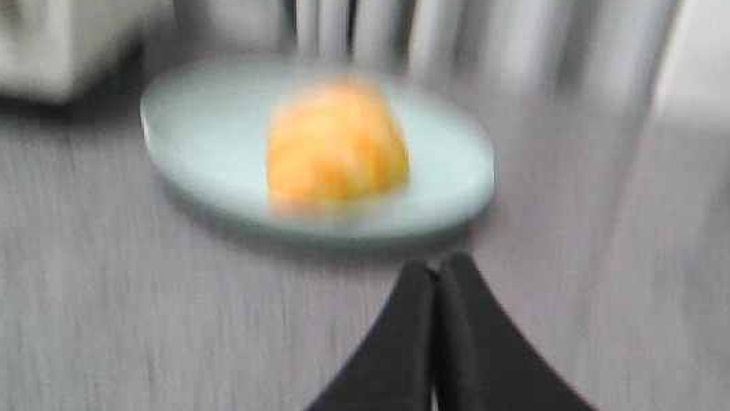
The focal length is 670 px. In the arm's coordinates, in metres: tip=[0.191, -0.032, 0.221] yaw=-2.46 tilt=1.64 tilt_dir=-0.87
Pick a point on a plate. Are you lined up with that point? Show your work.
Plate: pixel (449, 173)
Going straight down, the gripper lands: below the picture
Gap right in the picture ≈ 0.023 m
Gap up in the picture ≈ 0.309 m
Picture right, in the arm's axes = (cos(yaw), sin(yaw)) = (cos(-2.46), sin(-2.46)) = (-0.777, -0.630)
Picture up, in the arm's axes = (-sin(yaw), cos(yaw)) = (0.630, -0.777)
Move = gap right * picture right + gap up * picture up = 0.023 * (-0.777, -0.630) + 0.309 * (0.630, -0.777) = (0.177, -0.255) m
Goal = tip + move = (0.191, -0.032) + (0.177, -0.255) = (0.368, -0.287) m
Distance to move = sqrt(0.177^2 + (-0.255)^2) = 0.310 m
Lined up (within 0.02 m)? 0.310 >= 0.02, so no
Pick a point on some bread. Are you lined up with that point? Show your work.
Bread: pixel (338, 145)
Going straight down, the gripper lands: below the picture
Gap right in the picture ≈ -0.045 m
Gap up in the picture ≈ 0.244 m
Picture right, in the arm's axes = (cos(yaw), sin(yaw)) = (cos(-2.46), sin(-2.46)) = (-0.777, -0.630)
Picture up, in the arm's axes = (-sin(yaw), cos(yaw)) = (0.630, -0.777)
Move = gap right * picture right + gap up * picture up = -0.045 * (-0.777, -0.630) + 0.244 * (0.630, -0.777) = (0.189, -0.161) m
Goal = tip + move = (0.191, -0.032) + (0.189, -0.161) = (0.380, -0.193) m
Distance to move = sqrt(0.189^2 + (-0.161)^2) = 0.248 m
Lined up (within 0.02 m)? 0.248 >= 0.02, so no
